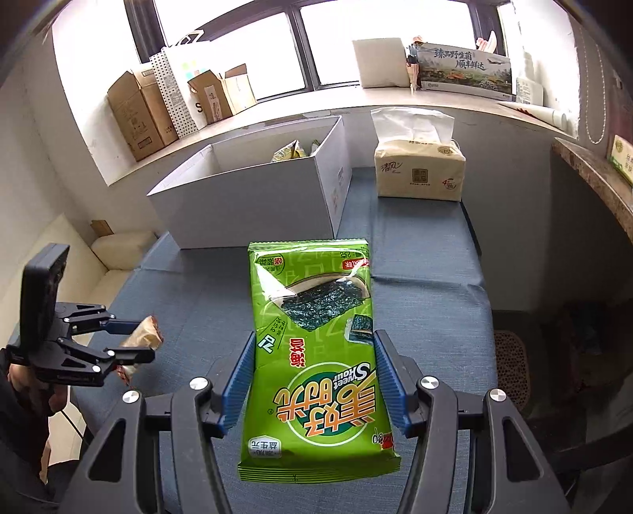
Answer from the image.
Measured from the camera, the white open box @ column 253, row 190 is 26.6 cm away.
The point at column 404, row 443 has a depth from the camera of 14.1 cm.
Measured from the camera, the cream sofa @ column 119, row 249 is 83.1 cm away.
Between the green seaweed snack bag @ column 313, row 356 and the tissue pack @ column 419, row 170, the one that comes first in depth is the green seaweed snack bag.
